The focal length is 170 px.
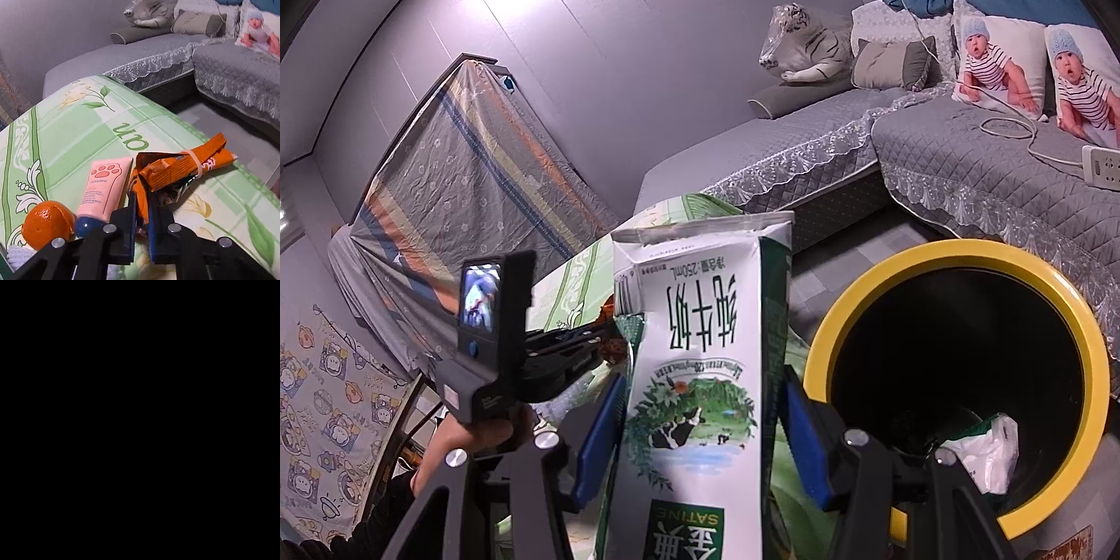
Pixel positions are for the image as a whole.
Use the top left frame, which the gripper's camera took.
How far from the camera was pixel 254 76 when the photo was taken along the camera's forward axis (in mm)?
619

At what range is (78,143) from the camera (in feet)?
0.778

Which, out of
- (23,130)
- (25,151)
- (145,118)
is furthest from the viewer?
(23,130)

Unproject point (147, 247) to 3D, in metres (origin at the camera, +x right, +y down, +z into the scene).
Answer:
(0.007, 0.088, 0.117)

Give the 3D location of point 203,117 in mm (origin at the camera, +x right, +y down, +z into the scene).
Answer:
(428, -155, 1062)

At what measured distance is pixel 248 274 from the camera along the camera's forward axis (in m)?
0.039

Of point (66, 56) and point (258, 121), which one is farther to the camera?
point (66, 56)

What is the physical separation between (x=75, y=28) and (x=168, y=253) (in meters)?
1.809

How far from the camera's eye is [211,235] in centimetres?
11.1

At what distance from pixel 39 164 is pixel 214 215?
0.254 meters

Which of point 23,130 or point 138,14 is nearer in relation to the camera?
point 23,130

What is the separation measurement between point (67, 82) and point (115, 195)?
3.025 ft

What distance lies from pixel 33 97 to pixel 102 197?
175.6 cm

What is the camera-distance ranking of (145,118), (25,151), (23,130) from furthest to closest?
(23,130), (25,151), (145,118)

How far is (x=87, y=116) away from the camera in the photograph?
0.910ft

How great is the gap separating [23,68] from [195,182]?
1765mm

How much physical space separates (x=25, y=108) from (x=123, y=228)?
4.432 ft

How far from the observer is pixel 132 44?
1.305 m

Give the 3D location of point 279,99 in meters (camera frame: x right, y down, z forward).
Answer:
(0.630, -0.203, 0.541)

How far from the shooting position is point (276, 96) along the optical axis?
0.550 metres

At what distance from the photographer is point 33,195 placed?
0.191 meters

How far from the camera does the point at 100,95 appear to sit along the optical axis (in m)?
0.322

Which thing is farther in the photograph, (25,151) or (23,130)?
(23,130)
